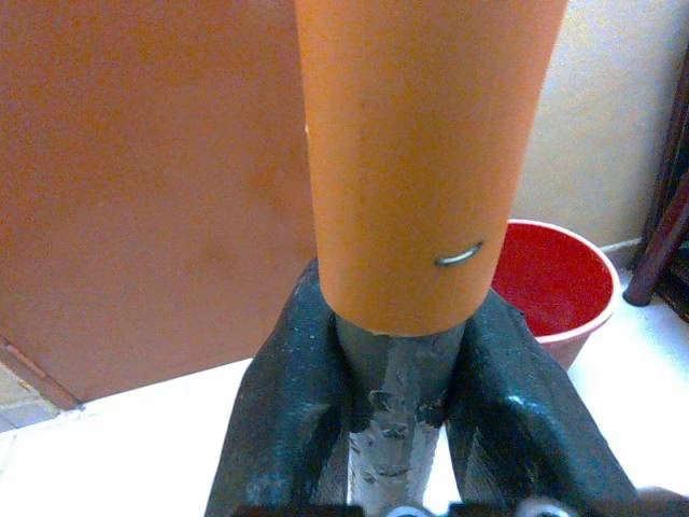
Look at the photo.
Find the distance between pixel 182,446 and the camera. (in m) It's about 0.836 m away.
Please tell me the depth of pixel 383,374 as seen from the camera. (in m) Close to 0.066 m.
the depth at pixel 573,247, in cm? Approximately 77.5 cm.
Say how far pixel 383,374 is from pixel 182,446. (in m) Looks like 0.900 m.
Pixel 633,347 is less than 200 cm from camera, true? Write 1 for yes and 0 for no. 1
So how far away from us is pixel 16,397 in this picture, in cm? I'd estimate 85.6 cm.
